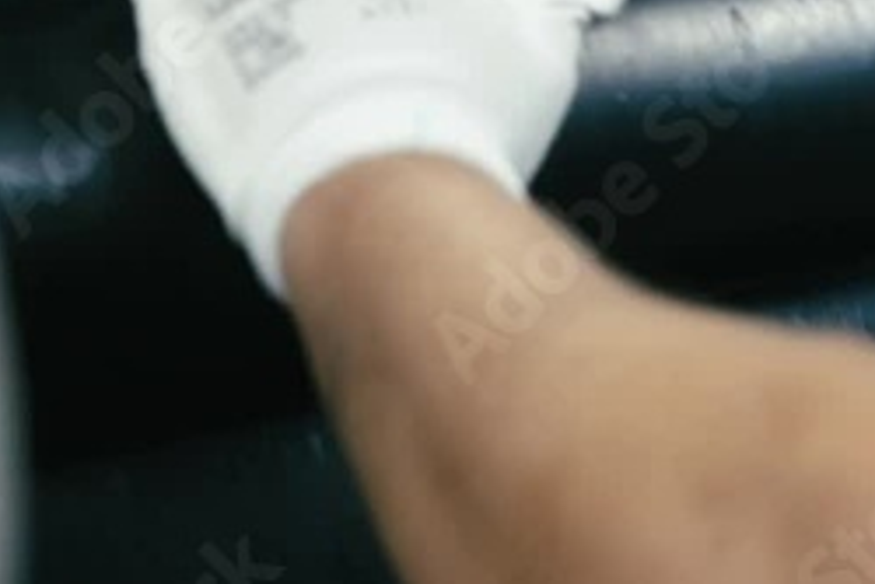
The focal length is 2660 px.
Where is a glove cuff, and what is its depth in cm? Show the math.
Position in the image: (351, 148)
Edge pixels: (232, 211), (474, 117)
Span in the image = √((474 - 232)² + (211 - 117)²) = 260 px
Real span ≈ 7.6 cm
Distance from the camera = focal length × real span / span in the image = 2660 × 7.6 / 260 = 77.8 cm
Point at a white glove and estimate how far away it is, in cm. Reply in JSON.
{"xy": [341, 12], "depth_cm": 80.5}
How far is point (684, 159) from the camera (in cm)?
91.3
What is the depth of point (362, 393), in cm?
75.3
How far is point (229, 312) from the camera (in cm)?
84.4
